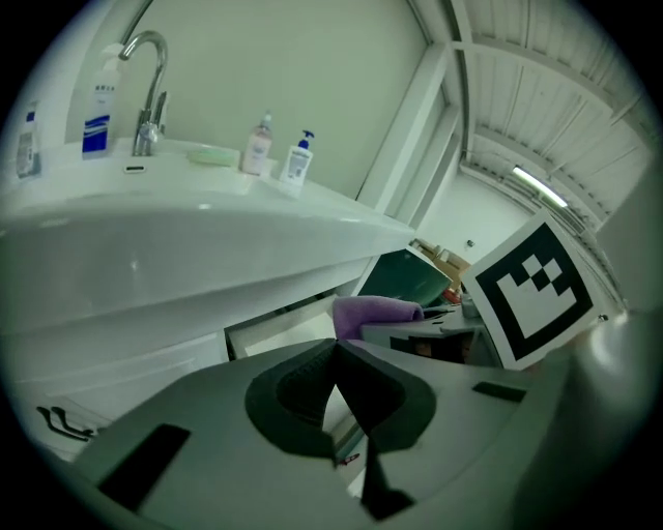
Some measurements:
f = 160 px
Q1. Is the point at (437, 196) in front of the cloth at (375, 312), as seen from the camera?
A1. No

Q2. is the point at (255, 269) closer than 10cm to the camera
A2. Yes

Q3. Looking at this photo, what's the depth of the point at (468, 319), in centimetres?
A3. 8.1

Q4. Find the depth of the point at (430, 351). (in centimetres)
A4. 9.2

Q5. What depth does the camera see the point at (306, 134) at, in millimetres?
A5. 378

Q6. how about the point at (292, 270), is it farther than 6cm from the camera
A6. Yes

